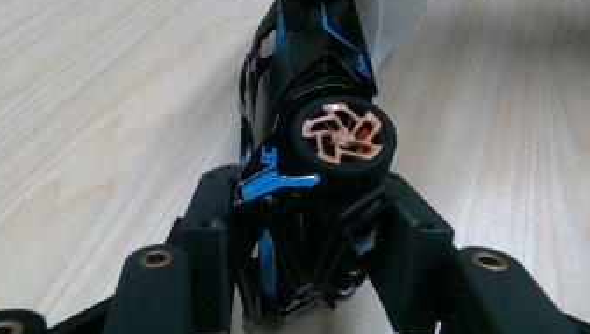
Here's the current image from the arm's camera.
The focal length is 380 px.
Q1. What's the depth to the point at (x=41, y=252)? Give it in inches. Use a full sentence.
A1. Seen from the camera, the point at (x=41, y=252) lies at a depth of 5.1 in.

Q2. please estimate depth for the point at (x=60, y=180)
Give it in inches. Use a full sentence.
A2. Relative to the camera, the point at (x=60, y=180) sits at a depth of 5.9 in.

Q3. If I'm looking through this camera, how far away is the point at (x=78, y=232)? Give it in inches. Use a full sentence.
A3. Along the camera's viewing axis, the point at (x=78, y=232) is 5.3 in out.

Q4. Camera-to-point at (x=332, y=211) range? Give it in inches. Use a full sentence.
A4. Along the camera's viewing axis, the point at (x=332, y=211) is 3.1 in out.

Q5. Which is the more faraway one, the point at (x=90, y=97) or the point at (x=343, y=99)? Use a full sentence.
A5. Of the pair the point at (x=90, y=97) and the point at (x=343, y=99), the one farther out is the point at (x=90, y=97).

Q6. What's the range from the camera to the point at (x=39, y=220)? Give it in inches. Use a full sentence.
A6. The point at (x=39, y=220) has a depth from the camera of 5.4 in.

